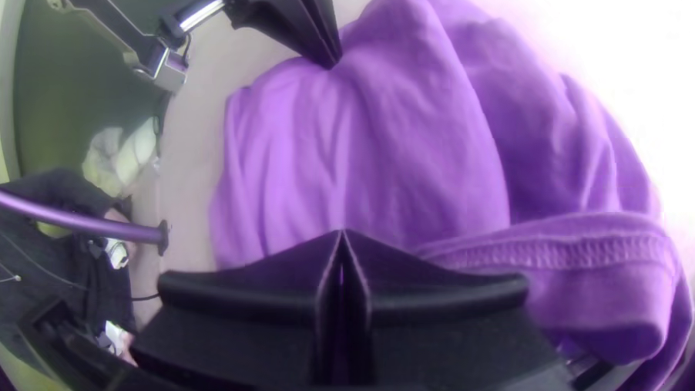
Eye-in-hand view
Tell me the distance from the camera to pixel (365, 172). Measure in millimetres. -> 143 millimetres.
Quick one: depth of pixel (176, 281)? Measure in millimetres. -> 39 millimetres.
Need depth of pixel (303, 13) from the camera. Measure in millimetres. -> 141 millimetres.
What is the distance between the camera and pixel (476, 321)? Measure in millimetres. -> 42 millimetres.
